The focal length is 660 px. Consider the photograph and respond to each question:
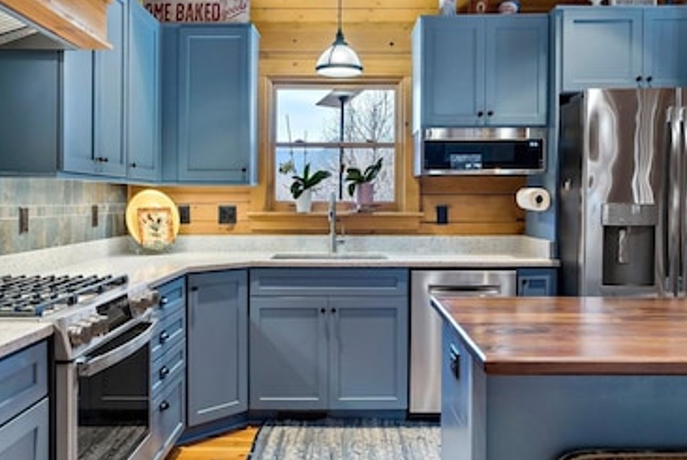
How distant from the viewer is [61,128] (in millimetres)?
2541

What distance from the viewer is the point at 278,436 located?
3500mm

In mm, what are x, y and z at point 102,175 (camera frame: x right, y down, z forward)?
(-1104, -249, 2995)

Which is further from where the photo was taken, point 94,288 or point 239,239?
point 239,239

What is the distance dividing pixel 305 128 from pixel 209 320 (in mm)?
1539

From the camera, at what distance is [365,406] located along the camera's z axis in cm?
368

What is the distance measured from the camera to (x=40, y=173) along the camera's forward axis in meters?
2.55

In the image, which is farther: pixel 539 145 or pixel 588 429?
pixel 539 145

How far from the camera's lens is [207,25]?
386 cm

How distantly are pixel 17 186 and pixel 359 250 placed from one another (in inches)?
82.3

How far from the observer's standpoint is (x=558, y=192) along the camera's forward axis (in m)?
3.69

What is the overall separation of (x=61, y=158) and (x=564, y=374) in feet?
6.62

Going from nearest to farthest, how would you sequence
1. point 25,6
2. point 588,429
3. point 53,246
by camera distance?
point 588,429 → point 25,6 → point 53,246

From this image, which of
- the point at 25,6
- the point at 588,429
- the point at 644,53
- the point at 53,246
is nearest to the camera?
the point at 588,429

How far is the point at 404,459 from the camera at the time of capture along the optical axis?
3202mm

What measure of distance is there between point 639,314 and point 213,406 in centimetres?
226

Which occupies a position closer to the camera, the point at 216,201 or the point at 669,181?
the point at 669,181

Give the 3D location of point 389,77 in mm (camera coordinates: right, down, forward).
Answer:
(299, -990, 4278)

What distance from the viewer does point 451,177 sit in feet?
13.9

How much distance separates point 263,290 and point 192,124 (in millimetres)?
1097

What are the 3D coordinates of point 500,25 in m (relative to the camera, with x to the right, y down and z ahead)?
(0.91, -1.19, 3.82)

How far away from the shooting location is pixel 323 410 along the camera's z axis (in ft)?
12.1

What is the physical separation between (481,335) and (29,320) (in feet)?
3.99
